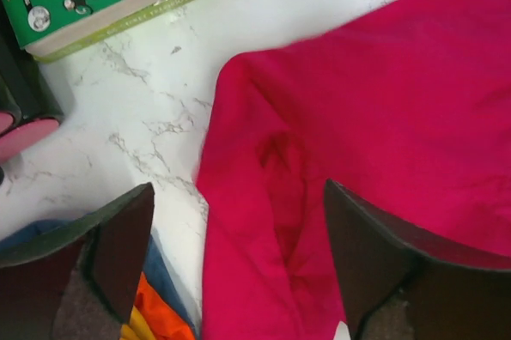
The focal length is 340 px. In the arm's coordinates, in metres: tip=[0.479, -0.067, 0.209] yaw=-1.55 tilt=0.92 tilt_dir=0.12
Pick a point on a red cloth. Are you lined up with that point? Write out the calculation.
Red cloth: pixel (389, 105)
Where the gripper would land, going straight down: (264, 173)
Error right in the picture ≈ 0.118 m
Error up in the picture ≈ 0.064 m
Picture right, in the arm's axes = (cos(yaw), sin(yaw)) = (cos(-1.55), sin(-1.55)) = (0.021, -1.000)
Picture up, in the arm's axes = (-sin(yaw), cos(yaw)) = (1.000, 0.021)
Move = error right × picture right + error up × picture up = 0.118 × (0.021, -1.000) + 0.064 × (1.000, 0.021) = (0.066, -0.117) m
Goal = tip + move = (0.479, -0.067) + (0.066, -0.117) = (0.545, -0.184) m
Length of the move = √(0.066² + (-0.117)²) = 0.134 m
Lined up (within 0.02 m)? 0.134 ≥ 0.02, so no
